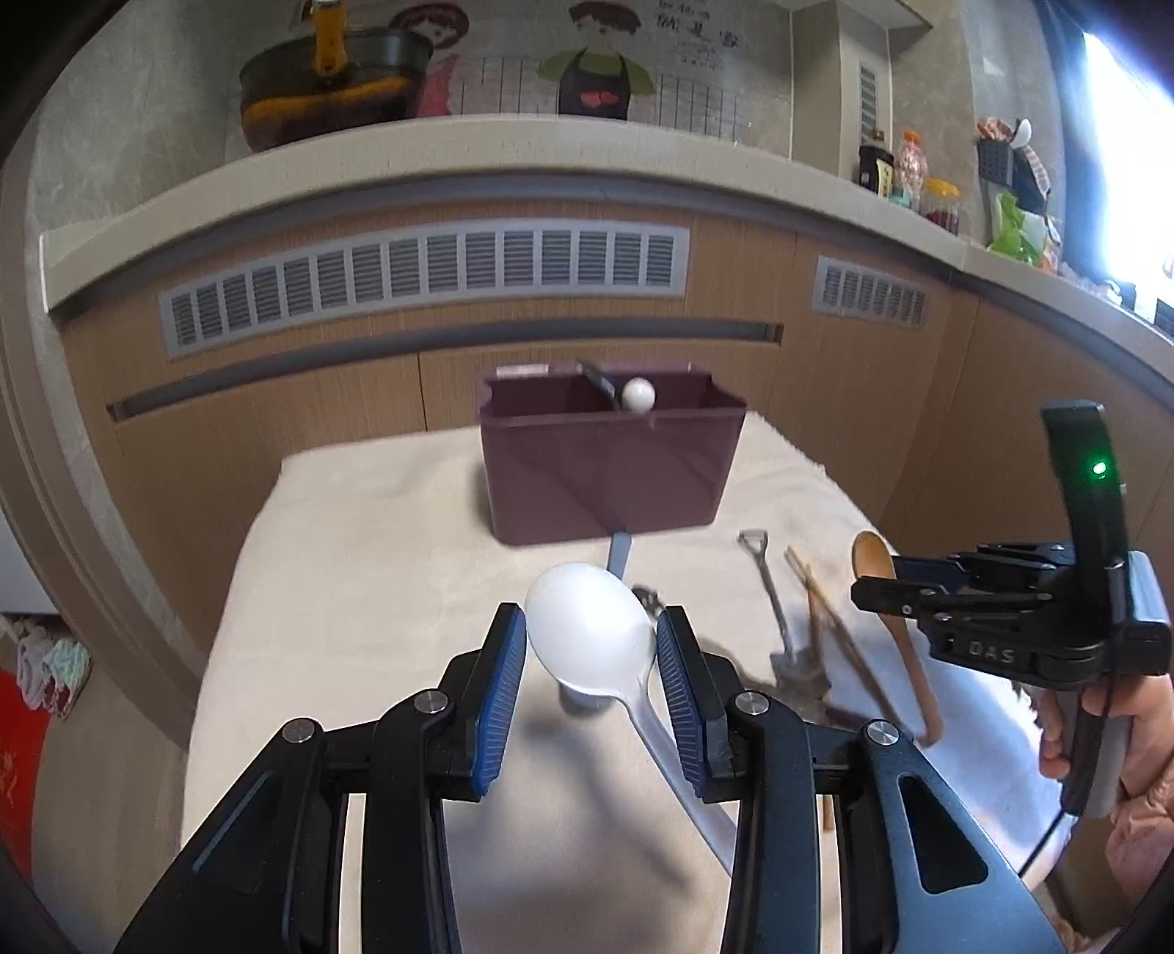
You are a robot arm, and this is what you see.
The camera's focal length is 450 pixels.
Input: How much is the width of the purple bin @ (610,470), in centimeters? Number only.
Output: 18
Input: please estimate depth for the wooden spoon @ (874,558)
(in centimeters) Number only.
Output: 22
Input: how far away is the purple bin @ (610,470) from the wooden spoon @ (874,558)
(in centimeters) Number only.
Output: 18
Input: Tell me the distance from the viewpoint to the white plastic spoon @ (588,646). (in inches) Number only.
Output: 5
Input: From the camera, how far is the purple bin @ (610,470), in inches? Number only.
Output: 12
